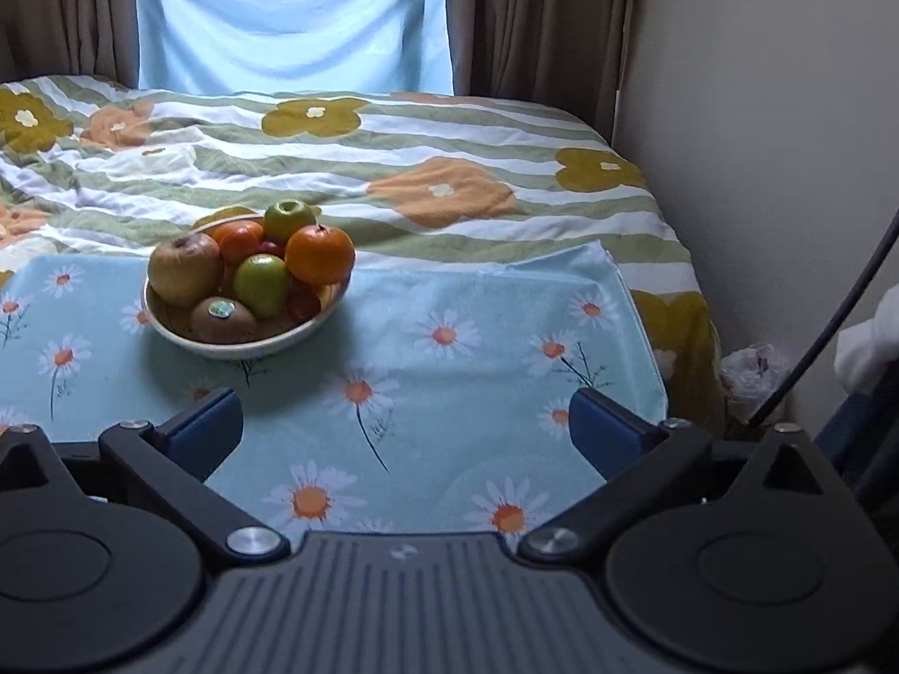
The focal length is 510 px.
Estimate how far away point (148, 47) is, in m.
1.584
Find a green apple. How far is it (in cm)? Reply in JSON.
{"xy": [286, 216], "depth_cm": 48.0}
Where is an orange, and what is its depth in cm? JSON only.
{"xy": [320, 254], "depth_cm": 43.5}
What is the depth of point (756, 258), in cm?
83.0
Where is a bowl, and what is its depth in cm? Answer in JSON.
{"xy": [168, 322], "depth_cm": 43.4}
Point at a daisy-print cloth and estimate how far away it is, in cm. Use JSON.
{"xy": [423, 412], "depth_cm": 38.7}
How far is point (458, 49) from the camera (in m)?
1.524
